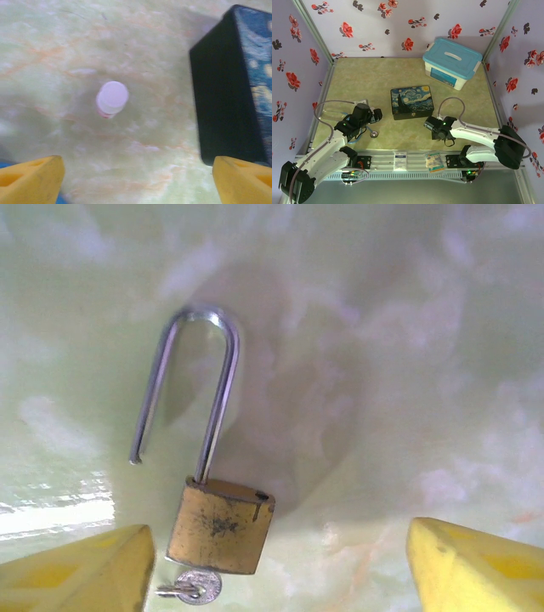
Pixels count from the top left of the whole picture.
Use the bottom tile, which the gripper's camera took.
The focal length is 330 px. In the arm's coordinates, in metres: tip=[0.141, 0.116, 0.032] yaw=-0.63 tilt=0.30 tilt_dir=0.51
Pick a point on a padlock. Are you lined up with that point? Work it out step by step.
Padlock: pixel (222, 525)
Going straight down, the gripper lands at: (274, 513)
Error right in the picture: about -0.017 m
Error up in the picture: about -0.002 m
Picture right, in the arm's axes = (cos(yaw), sin(yaw)) = (cos(-0.63), sin(-0.63)) = (0.808, -0.589)
Picture up, in the arm's axes = (-sin(yaw), cos(yaw)) = (0.589, 0.808)
Move = error right * picture right + error up * picture up = -0.017 * (0.808, -0.589) + (-0.002) * (0.589, 0.808) = (-0.015, 0.008) m
New position = tip + move = (0.141, 0.116) + (-0.015, 0.008) = (0.126, 0.124) m
Length of the move = sqrt((-0.015)^2 + 0.008^2) = 0.017 m
Lined up (within 0.02 m)? 0.017 < 0.02, so yes
